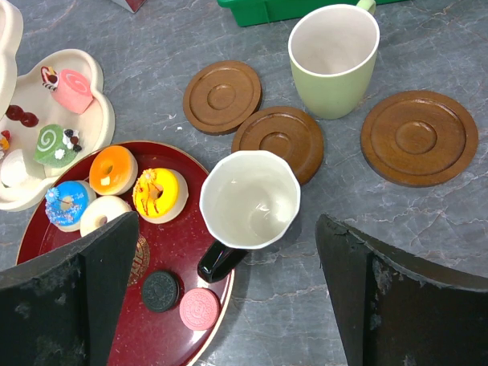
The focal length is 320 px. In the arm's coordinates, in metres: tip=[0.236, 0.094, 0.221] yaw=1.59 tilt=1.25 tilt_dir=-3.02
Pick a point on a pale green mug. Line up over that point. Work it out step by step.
Pale green mug: pixel (333, 43)
Spot straight below the gripper: (265, 249)
Error right in the picture ≈ 0.075 m
Error up in the picture ≈ 0.220 m
Picture right, in the arm's axes = (cos(yaw), sin(yaw)) = (cos(1.59), sin(1.59)) = (-0.019, 1.000)
Picture up, in the arm's axes = (-sin(yaw), cos(yaw)) = (-1.000, -0.019)
Move = error right × picture right + error up × picture up = 0.075 × (-0.019, 1.000) + 0.220 × (-1.000, -0.019) = (-0.221, 0.071) m
New position = tip + move = (0.236, 0.094) + (-0.221, 0.071) = (0.015, 0.165) m
Distance to move = √((-0.221)² + 0.071²) = 0.232 m
Lined up to begin with (within 0.02 m)? 0.232 ≥ 0.02, so no
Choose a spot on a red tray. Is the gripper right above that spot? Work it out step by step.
Red tray: pixel (153, 343)
Spot straight below the gripper: (265, 249)
Error right in the picture ≈ -0.152 m
Error up in the picture ≈ -0.082 m
Picture right, in the arm's axes = (cos(yaw), sin(yaw)) = (cos(1.59), sin(1.59)) = (-0.019, 1.000)
Picture up, in the arm's axes = (-sin(yaw), cos(yaw)) = (-1.000, -0.019)
Move = error right × picture right + error up × picture up = -0.152 × (-0.019, 1.000) + (-0.082) × (-1.000, -0.019) = (0.085, -0.150) m
New position = tip + move = (0.236, 0.094) + (0.085, -0.150) = (0.321, -0.056) m
Distance to move = √(0.085² + (-0.150)²) = 0.172 m
Lined up (within 0.02 m)? 0.172 ≥ 0.02, so no
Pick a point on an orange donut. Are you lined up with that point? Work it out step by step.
Orange donut: pixel (114, 169)
Spot straight below the gripper: (265, 249)
Error right in the picture ≈ -0.204 m
Error up in the picture ≈ 0.120 m
Picture right, in the arm's axes = (cos(yaw), sin(yaw)) = (cos(1.59), sin(1.59)) = (-0.019, 1.000)
Picture up, in the arm's axes = (-sin(yaw), cos(yaw)) = (-1.000, -0.019)
Move = error right × picture right + error up × picture up = -0.204 × (-0.019, 1.000) + 0.120 × (-1.000, -0.019) = (-0.116, -0.206) m
New position = tip + move = (0.236, 0.094) + (-0.116, -0.206) = (0.120, -0.112) m
Distance to move = √((-0.116)² + (-0.206)²) = 0.236 m
Lined up (within 0.02 m)? 0.236 ≥ 0.02, so no
